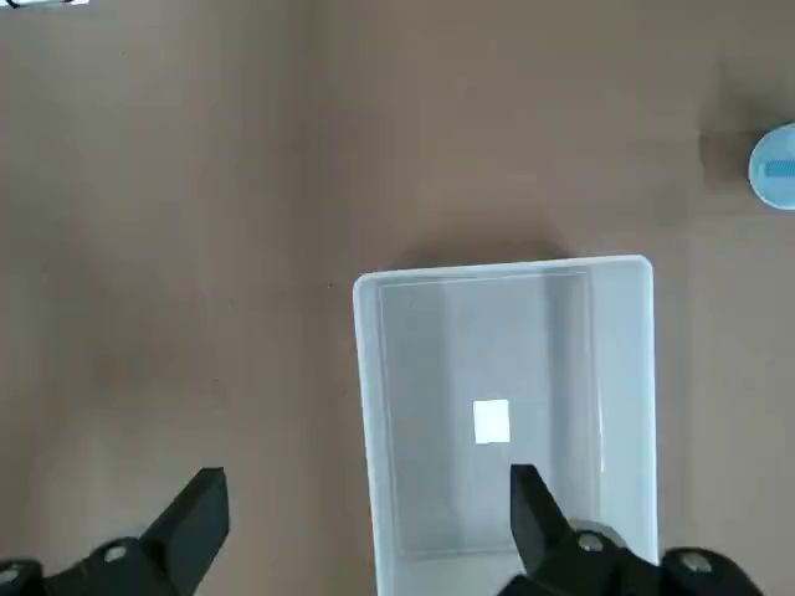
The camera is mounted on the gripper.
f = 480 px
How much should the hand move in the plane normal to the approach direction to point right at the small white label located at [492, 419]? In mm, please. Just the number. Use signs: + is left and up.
(-103, -106)
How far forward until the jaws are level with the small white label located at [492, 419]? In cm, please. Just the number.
32.8
